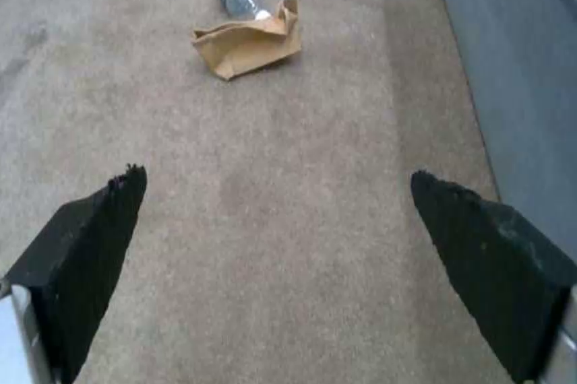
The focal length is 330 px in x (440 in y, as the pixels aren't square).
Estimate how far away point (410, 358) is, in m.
0.320
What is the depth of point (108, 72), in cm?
57.3
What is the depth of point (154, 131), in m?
0.494
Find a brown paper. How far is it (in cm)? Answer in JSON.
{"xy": [234, 48], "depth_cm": 52.8}
